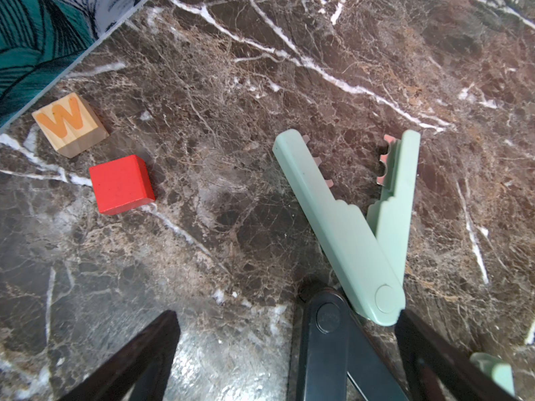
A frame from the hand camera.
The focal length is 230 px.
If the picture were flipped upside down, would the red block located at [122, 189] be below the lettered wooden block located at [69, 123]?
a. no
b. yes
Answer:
a
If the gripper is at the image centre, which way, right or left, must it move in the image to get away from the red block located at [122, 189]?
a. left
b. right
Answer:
b
